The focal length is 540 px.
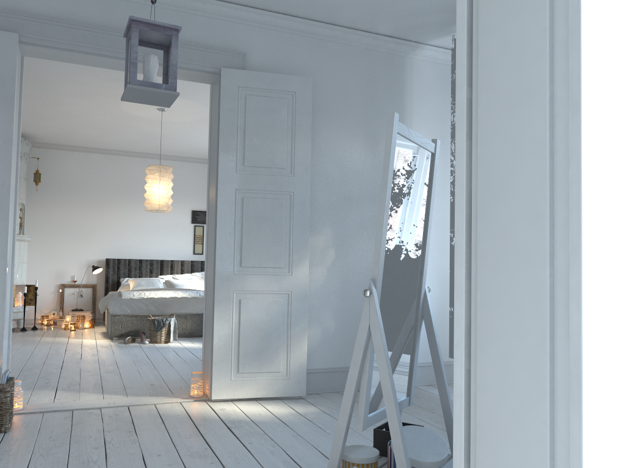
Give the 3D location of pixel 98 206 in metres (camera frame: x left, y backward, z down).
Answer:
(3.47, -8.77, -0.60)

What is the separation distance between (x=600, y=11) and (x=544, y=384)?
2.36 feet

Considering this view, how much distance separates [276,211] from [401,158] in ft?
6.41

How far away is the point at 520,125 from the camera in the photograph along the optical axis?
3.75ft

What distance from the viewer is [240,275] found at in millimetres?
3802

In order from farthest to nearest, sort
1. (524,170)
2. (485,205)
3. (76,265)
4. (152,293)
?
(76,265)
(152,293)
(485,205)
(524,170)

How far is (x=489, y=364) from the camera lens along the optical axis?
120cm

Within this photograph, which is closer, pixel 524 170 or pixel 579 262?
pixel 579 262

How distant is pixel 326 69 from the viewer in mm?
4232

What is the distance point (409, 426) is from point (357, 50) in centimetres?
320

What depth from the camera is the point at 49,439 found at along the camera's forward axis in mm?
2860

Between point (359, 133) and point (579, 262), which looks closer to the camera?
point (579, 262)

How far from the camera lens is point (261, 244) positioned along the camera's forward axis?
3848 millimetres

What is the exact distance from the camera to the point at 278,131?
391cm

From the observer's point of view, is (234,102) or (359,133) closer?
(234,102)

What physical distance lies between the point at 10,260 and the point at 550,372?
3.44 meters

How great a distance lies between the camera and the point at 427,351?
4.50 m

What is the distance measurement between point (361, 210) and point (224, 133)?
1.23m

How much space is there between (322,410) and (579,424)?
9.01 ft

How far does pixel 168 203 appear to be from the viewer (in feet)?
21.0

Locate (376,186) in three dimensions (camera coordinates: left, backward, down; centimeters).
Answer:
(-52, -437, -46)

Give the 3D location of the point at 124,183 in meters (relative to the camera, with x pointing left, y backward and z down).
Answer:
(3.11, -8.94, -1.00)

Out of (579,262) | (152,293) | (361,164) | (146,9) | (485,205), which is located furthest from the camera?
(152,293)
